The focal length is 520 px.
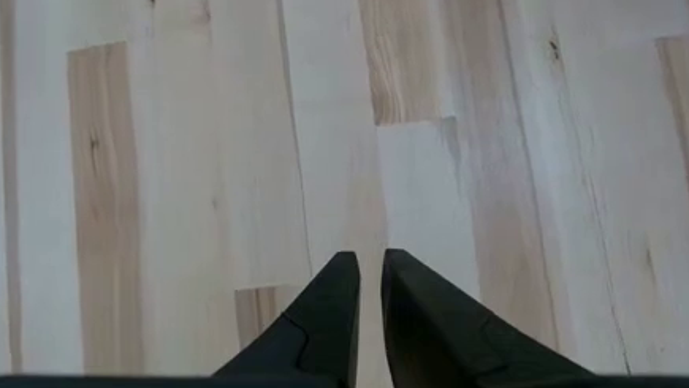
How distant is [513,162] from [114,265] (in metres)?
0.224

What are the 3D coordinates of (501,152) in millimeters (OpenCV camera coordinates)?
(82, -22, 275)

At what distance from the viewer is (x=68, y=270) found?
0.920 ft

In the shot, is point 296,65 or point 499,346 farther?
point 296,65

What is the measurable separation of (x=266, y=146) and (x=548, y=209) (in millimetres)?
153

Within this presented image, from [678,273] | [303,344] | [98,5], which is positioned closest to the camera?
[303,344]

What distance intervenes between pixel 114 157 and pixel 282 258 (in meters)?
0.113

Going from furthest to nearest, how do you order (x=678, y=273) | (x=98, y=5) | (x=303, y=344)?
(x=98, y=5) → (x=678, y=273) → (x=303, y=344)

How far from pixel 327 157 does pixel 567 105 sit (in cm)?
13.0

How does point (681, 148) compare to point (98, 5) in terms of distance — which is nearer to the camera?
point (681, 148)

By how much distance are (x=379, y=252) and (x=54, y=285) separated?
182 mm

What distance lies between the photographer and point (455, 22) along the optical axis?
284 millimetres

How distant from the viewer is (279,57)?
11.31 inches

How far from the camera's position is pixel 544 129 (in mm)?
275

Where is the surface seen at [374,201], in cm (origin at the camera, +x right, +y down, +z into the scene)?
(1.5, 0.4, 27.6)

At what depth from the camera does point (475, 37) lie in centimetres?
28.2

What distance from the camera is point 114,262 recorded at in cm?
28.0

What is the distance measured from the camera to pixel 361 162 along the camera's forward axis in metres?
0.278

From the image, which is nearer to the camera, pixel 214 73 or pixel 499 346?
pixel 499 346

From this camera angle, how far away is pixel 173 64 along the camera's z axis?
290 mm

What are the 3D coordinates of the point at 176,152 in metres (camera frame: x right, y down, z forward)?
(-0.095, -0.023, 0.285)

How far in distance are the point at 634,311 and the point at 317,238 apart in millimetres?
163

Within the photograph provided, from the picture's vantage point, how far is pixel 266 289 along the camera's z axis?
0.898ft
